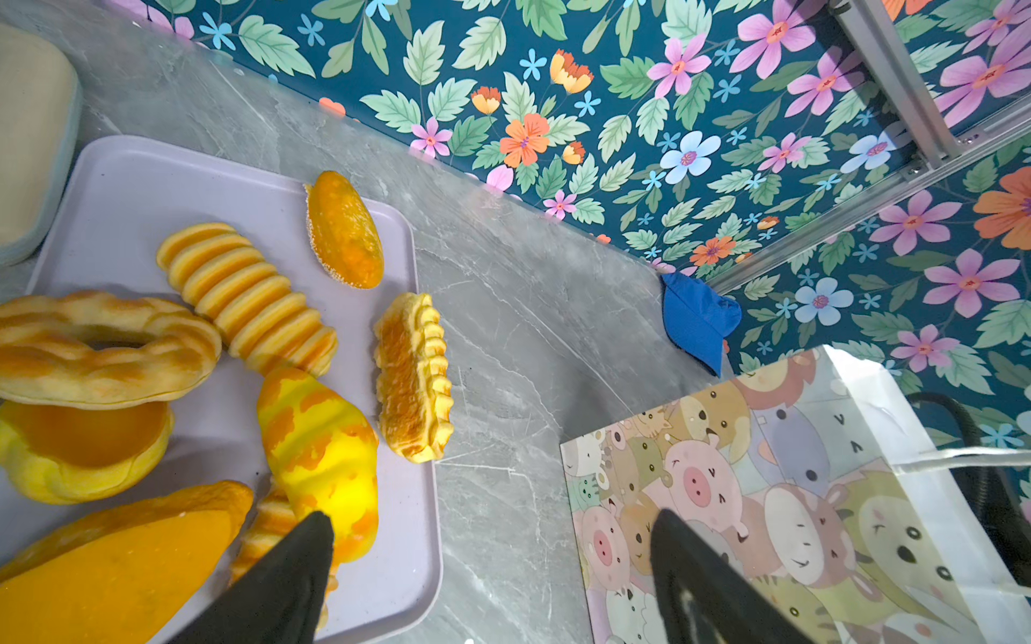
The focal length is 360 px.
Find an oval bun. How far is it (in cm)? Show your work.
Position in the image: (345, 232)
Opposite edges: (320, 175), (364, 289)
Apparent size = √((364 - 320)² + (289 - 175)²) = 122 px
Actual size ≈ 10.9 cm
Depth = focal length × actual size / apparent size = 360 × 10.9 / 122 = 32.2 cm
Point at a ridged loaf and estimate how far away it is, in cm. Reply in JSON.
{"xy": [251, 296], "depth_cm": 27.2}
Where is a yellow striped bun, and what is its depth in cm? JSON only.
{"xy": [318, 446], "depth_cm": 21.9}
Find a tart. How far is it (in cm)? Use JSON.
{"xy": [84, 452], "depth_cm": 18.0}
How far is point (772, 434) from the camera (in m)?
0.238
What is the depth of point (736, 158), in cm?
58.4
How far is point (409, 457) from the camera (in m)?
0.293
